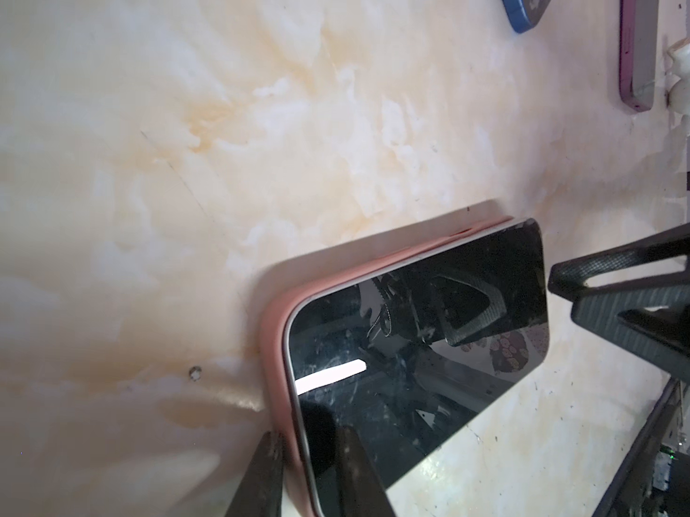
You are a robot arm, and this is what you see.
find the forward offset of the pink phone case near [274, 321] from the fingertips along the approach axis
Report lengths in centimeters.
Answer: 1.4 cm.
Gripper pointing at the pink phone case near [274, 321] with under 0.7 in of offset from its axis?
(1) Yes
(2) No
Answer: 2
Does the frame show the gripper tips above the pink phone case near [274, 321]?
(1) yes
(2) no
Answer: 2
